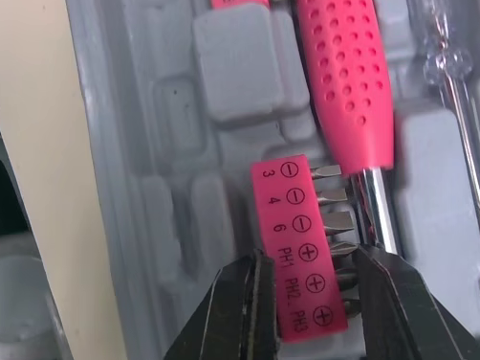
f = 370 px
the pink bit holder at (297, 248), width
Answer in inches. roughly 0.6in
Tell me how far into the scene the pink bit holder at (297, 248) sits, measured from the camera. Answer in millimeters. roughly 93mm
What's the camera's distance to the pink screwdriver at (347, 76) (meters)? roughly 0.100m
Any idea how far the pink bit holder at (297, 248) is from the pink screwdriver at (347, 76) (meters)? roughly 0.048m
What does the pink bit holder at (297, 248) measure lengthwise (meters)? roughly 0.046m
